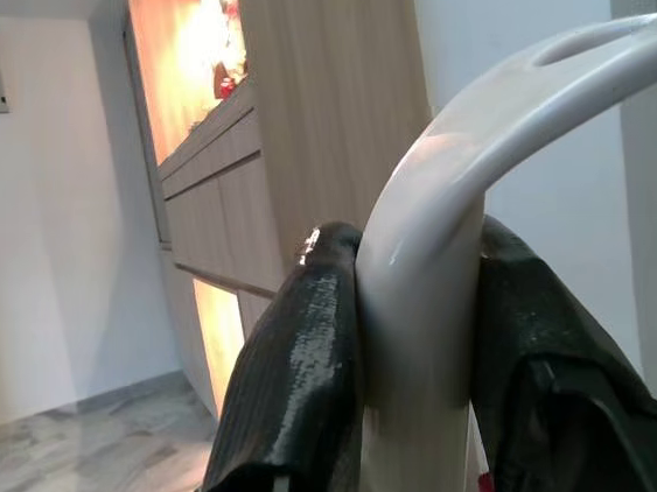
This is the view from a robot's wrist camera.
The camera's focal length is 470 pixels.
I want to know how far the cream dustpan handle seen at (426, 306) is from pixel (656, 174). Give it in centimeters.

97.6

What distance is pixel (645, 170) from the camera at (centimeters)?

82.8

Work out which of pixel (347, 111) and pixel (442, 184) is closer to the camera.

pixel (442, 184)

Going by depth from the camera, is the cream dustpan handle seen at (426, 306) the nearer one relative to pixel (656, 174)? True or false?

True

